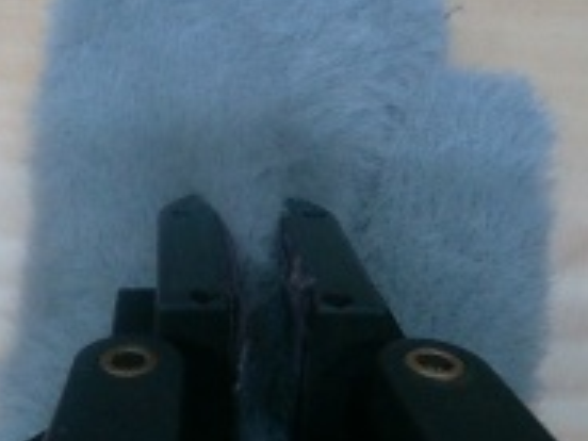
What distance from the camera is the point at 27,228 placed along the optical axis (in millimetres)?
157

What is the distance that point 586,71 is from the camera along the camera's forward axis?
195 mm

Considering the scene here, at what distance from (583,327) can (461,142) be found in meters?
0.055

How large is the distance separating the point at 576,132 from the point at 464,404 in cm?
13.3

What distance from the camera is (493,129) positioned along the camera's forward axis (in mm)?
137

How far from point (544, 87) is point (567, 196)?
3.2cm

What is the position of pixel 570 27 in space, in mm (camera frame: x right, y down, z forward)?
(73, -52, 202)

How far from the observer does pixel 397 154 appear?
5.17 inches

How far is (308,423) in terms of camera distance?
0.247ft

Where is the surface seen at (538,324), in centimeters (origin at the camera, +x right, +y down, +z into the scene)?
(4.8, 2.1, 14.9)

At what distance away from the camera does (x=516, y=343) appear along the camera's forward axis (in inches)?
5.37

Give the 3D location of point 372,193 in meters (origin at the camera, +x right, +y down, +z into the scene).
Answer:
(0.013, -0.005, 0.127)

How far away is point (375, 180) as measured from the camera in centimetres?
12.7

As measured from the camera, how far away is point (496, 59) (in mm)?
194

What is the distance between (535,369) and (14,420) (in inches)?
4.15

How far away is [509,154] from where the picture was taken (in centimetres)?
13.7
